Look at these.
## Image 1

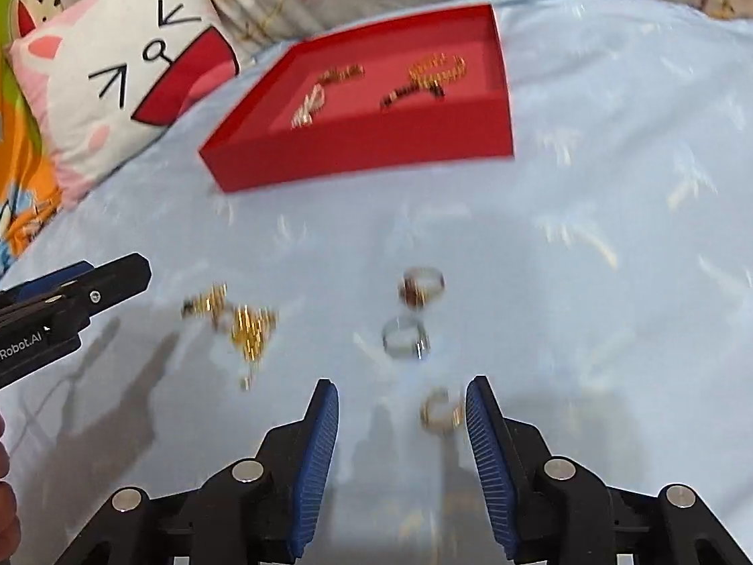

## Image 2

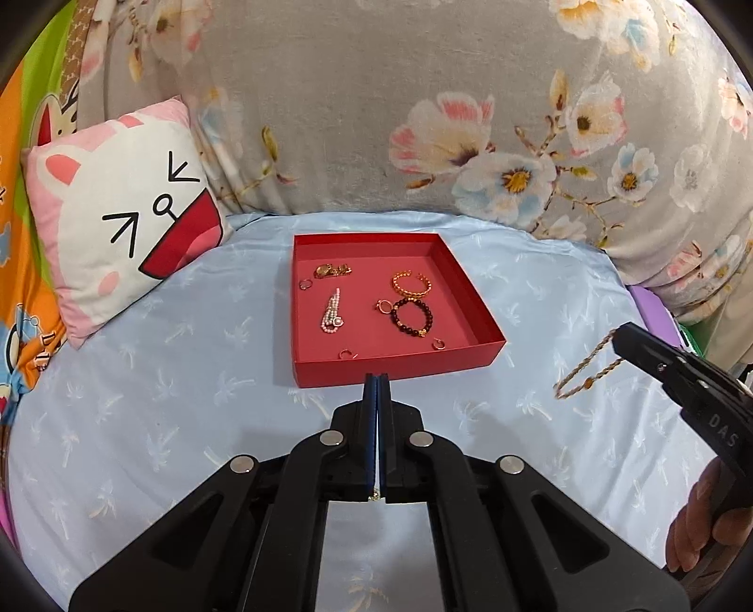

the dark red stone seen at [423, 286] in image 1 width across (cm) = 2.3
